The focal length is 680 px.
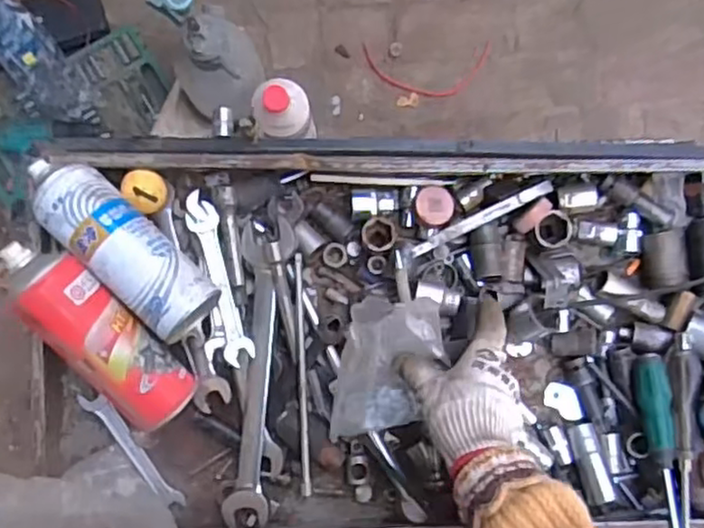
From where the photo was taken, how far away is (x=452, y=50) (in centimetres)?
133.9

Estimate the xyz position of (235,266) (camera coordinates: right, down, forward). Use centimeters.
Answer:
(-10.5, 0.4, 62.6)

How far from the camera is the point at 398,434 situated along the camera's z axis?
634 millimetres

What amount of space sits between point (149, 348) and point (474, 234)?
0.309 metres

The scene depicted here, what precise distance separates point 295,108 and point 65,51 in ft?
1.611

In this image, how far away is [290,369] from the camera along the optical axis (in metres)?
0.639

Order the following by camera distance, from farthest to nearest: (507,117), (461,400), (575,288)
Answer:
(507,117)
(575,288)
(461,400)

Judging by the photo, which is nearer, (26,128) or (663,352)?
(663,352)

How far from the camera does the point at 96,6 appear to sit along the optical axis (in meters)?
1.340

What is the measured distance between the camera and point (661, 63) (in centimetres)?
130.9

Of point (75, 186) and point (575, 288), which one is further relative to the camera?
point (575, 288)

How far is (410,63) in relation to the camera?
1340 millimetres

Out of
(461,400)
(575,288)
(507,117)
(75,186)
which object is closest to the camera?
(461,400)

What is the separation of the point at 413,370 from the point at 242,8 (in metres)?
1.010

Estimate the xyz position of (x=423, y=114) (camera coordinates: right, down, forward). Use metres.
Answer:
(0.139, -0.281, 1.333)

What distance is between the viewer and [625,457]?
2.067ft

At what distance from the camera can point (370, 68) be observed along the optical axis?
1.343 meters

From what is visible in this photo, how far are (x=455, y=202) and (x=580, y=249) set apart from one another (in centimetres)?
13.4

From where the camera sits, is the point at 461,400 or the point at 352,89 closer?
the point at 461,400

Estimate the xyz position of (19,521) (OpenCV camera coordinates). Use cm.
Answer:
(-24.9, 19.4, 50.4)

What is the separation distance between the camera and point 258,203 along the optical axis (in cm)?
64.8

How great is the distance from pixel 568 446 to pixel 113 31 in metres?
1.145

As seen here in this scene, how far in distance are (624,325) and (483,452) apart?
254 millimetres
